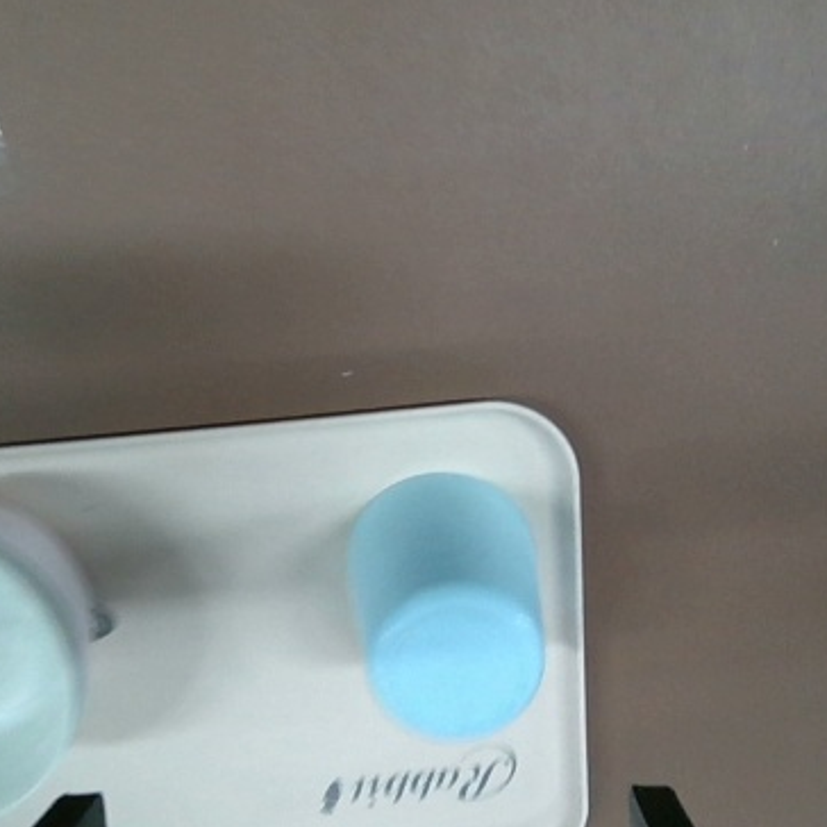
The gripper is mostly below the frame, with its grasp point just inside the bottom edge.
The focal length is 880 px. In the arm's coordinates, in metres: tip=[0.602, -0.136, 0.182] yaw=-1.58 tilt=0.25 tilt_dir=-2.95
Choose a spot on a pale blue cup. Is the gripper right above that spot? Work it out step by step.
Pale blue cup: pixel (469, 598)
Going straight down, the gripper lands at: (373, 474)
Offset right in the picture ≈ 0.028 m
Offset up in the picture ≈ -0.005 m
Picture right, in the arm's axes = (cos(yaw), sin(yaw)) = (cos(-1.58), sin(-1.58)) = (-0.009, -1.000)
Picture up, in the arm's axes = (-sin(yaw), cos(yaw)) = (1.000, -0.009)
Move = offset right × picture right + offset up × picture up = 0.028 × (-0.009, -1.000) + (-0.005) × (1.000, -0.009) = (-0.005, -0.028) m
Goal = tip + move = (0.602, -0.136) + (-0.005, -0.028) = (0.597, -0.164) m
Distance to move = √((-0.005)² + (-0.028)²) = 0.028 m
Lined up (within 0.02 m)? 0.028 ≥ 0.02, so no
